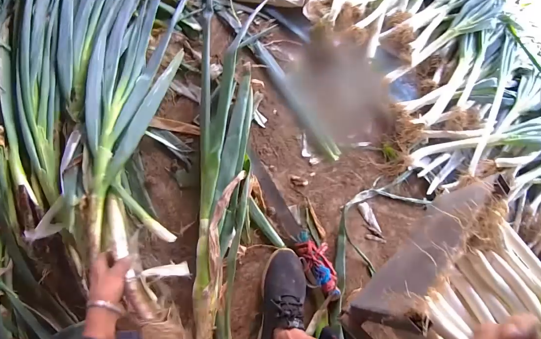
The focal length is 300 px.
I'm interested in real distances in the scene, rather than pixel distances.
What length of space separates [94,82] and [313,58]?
56.8 centimetres

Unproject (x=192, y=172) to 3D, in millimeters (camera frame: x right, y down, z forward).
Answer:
(-168, 5, 637)

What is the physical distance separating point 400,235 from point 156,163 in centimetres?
61.3

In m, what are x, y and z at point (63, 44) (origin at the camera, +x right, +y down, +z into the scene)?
(-0.505, -0.306, 0.558)

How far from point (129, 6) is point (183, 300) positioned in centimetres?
74.7

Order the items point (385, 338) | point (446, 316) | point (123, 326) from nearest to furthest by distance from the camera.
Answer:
point (446, 316), point (123, 326), point (385, 338)

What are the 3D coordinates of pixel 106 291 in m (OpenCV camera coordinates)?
(-0.234, 0.165, 0.352)

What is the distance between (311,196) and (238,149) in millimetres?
194

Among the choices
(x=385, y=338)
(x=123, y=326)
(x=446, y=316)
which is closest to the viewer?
(x=446, y=316)

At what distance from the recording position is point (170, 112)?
0.675 meters

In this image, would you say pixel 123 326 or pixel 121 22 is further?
pixel 121 22

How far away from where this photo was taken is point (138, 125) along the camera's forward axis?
1.774 ft

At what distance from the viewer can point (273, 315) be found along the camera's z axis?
51.9 cm

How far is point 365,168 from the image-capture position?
0.730 metres

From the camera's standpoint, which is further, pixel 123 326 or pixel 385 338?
pixel 385 338

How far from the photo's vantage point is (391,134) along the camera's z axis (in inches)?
29.66

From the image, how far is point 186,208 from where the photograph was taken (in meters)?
0.619

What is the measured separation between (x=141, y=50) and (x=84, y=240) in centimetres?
43.6

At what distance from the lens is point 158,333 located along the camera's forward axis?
386 mm

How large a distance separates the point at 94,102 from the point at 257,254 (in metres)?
0.463

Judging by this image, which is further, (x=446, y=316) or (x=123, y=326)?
(x=123, y=326)

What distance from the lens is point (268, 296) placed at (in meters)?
0.546

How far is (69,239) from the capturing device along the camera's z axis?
494 mm
